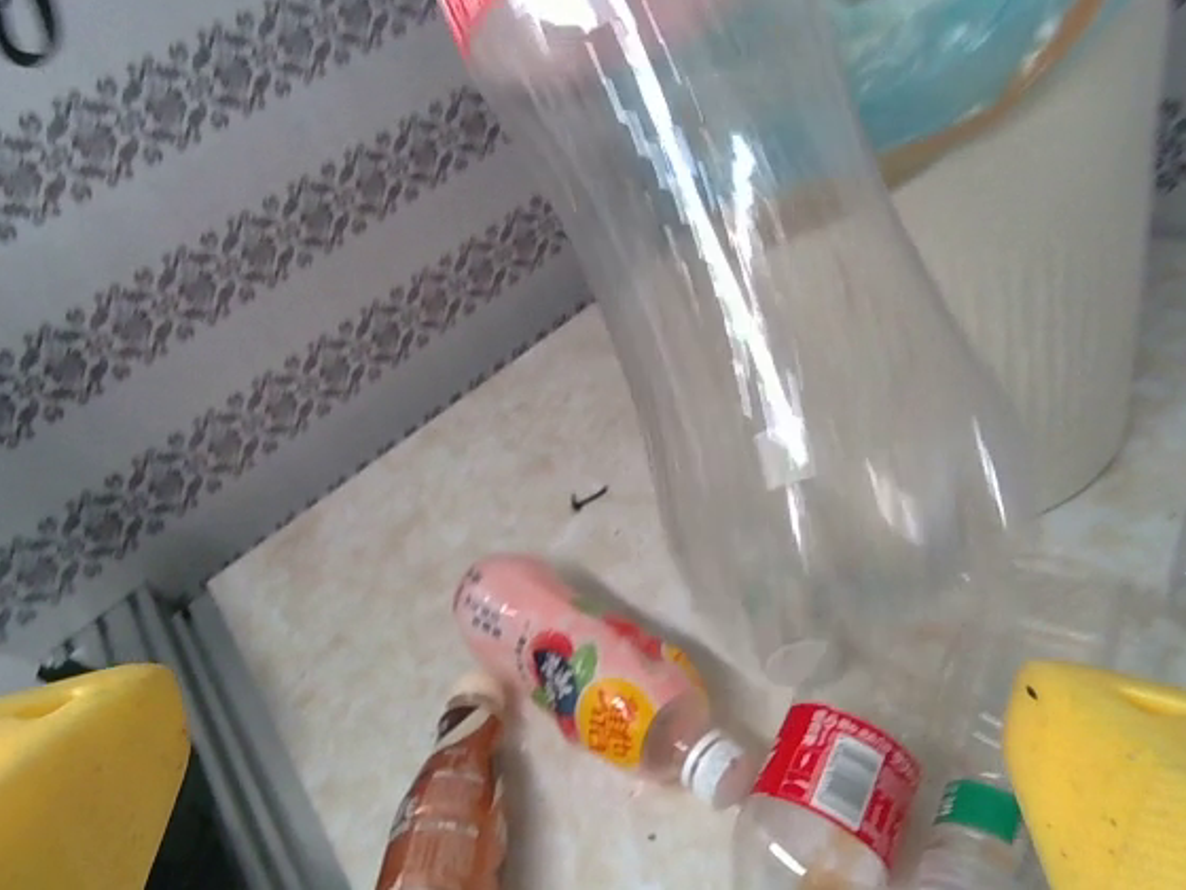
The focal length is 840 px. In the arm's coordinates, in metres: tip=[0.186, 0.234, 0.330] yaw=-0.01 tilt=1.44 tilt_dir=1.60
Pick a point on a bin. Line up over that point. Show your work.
Bin: at (1079, 253)
Where the gripper would land: below the picture
Offset right in the picture ≈ 0.183 m
Offset up in the picture ≈ 0.283 m
Picture right, in the arm's axes = (cos(yaw), sin(yaw)) = (cos(-0.01), sin(-0.01)) = (1.000, -0.010)
Picture up, in the arm's axes = (-sin(yaw), cos(yaw)) = (0.010, 1.000)
Move = offset right · picture right + offset up · picture up = 0.183 · (1.000, -0.010) + 0.283 · (0.010, 1.000) = (0.186, 0.281) m
Goal = tip + move = (0.186, 0.234) + (0.186, 0.281) = (0.372, 0.515) m
Length of the move = √(0.186² + 0.281²) = 0.337 m
Already lined up (within 0.02 m)? 0.337 ≥ 0.02, so no
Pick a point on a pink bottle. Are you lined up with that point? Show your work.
Pink bottle: at (579, 668)
Where the gripper would land: below the picture
Offset right in the picture ≈ -0.098 m
Offset up in the picture ≈ 0.218 m
Picture right, in the arm's axes = (cos(yaw), sin(yaw)) = (cos(-0.01), sin(-0.01)) = (1.000, -0.010)
Picture up, in the arm's axes = (-sin(yaw), cos(yaw)) = (0.010, 1.000)
Move = offset right · picture right + offset up · picture up = -0.098 · (1.000, -0.010) + 0.218 · (0.010, 1.000) = (-0.096, 0.219) m
Goal = tip + move = (0.186, 0.234) + (-0.096, 0.219) = (0.090, 0.453) m
Length of the move = √((-0.096)² + 0.219²) = 0.239 m
Lined up (within 0.02 m)? 0.239 ≥ 0.02, so no
